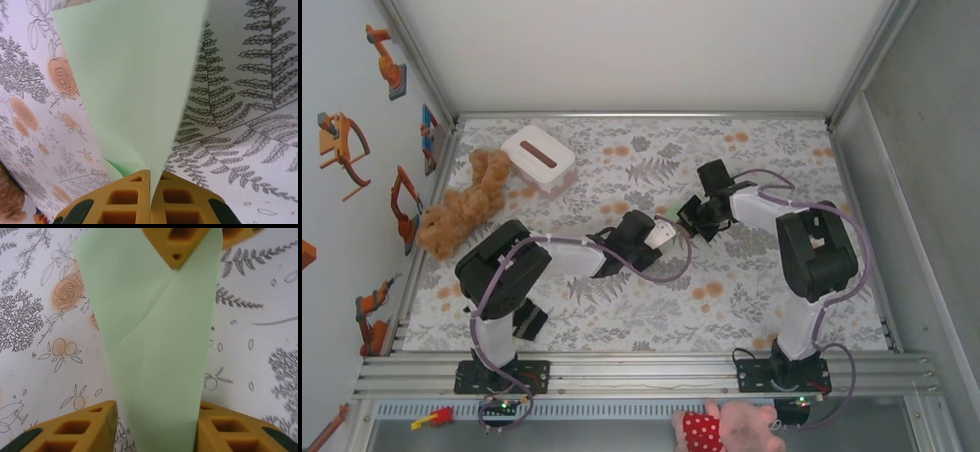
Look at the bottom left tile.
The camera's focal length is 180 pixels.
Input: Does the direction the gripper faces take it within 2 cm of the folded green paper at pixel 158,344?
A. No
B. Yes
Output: A.
